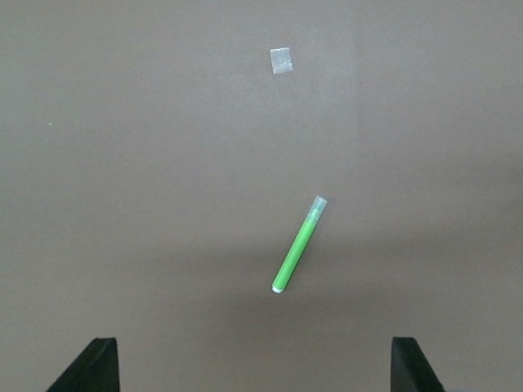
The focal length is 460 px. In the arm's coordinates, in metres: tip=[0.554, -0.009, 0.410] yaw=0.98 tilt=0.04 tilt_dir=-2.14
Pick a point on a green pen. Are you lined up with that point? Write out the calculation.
Green pen: at (306, 232)
Where the gripper would land: (290, 192)
Gap right in the image ≈ 0.018 m
Gap up in the image ≈ -0.049 m
Image right, in the arm's axes = (cos(yaw), sin(yaw)) = (cos(0.98), sin(0.98)) = (0.557, 0.830)
Image up, in the arm's axes = (-sin(yaw), cos(yaw)) = (-0.830, 0.557)
Move = gap right · image right + gap up · image up = 0.018 · (0.557, 0.830) + (-0.049) · (-0.830, 0.557) = (0.051, -0.012) m
Target = tip + move = (0.554, -0.009) + (0.051, -0.012) = (0.605, -0.021) m
Length of the move = √(0.051² + (-0.012)²) = 0.052 m
Lined up (within 0.02 m)? 0.052 ≥ 0.02, so no
